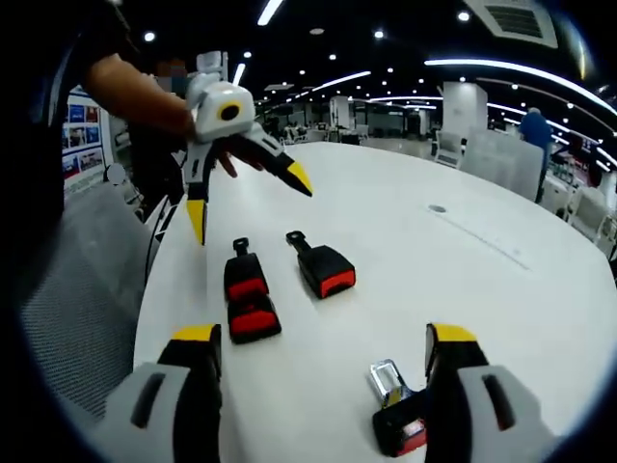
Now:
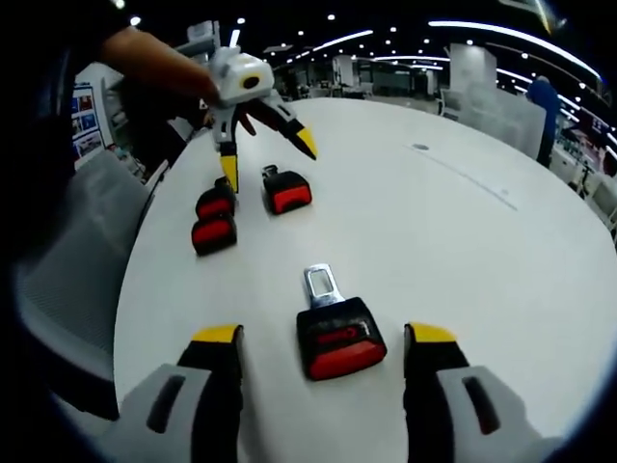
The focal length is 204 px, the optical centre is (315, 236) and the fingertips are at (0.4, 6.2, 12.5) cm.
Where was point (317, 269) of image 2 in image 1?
[382, 365]
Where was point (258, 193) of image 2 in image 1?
[290, 266]
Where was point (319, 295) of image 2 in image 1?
[387, 391]
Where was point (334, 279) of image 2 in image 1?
[395, 371]
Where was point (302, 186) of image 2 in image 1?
[348, 271]
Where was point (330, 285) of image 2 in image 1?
[396, 379]
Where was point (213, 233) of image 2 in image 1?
[255, 324]
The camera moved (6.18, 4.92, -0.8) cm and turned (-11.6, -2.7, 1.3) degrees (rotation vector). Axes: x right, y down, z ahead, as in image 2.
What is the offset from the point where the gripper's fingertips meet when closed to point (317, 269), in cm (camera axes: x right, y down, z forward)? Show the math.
Same point in image 1: (382, 365)
Lens distortion: too large to triangulate
Depth by eye: about 17.0 cm
Right of the camera = (x - centre x) * depth / focal length = (317 - 315) * 17.0 / 204 = 0.2 cm
Down from the camera = (y - centre y) * depth / focal length = (269 - 236) * 17.0 / 204 = 2.8 cm
Offset = (right, down, depth) - fingertips = (0.2, 2.8, 17.0) - (0.4, 6.2, 12.5) = (-0.2, -3.4, 4.5) cm
Would the fingertips close on that exact spot? no
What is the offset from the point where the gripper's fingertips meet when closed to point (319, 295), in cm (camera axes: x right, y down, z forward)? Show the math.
Same point in image 1: (387, 391)
Lens distortion: too large to triangulate
Depth by eye: about 15.1 cm
Right of the camera = (x - centre x) * depth / focal length = (319 - 315) * 15.1 / 204 = 0.3 cm
Down from the camera = (y - centre y) * depth / focal length = (295 - 236) * 15.1 / 204 = 4.4 cm
Offset = (right, down, depth) - fingertips = (0.3, 4.4, 15.1) - (0.4, 6.2, 12.5) = (-0.1, -1.8, 2.6) cm
Would the fingertips close on that exact spot? no
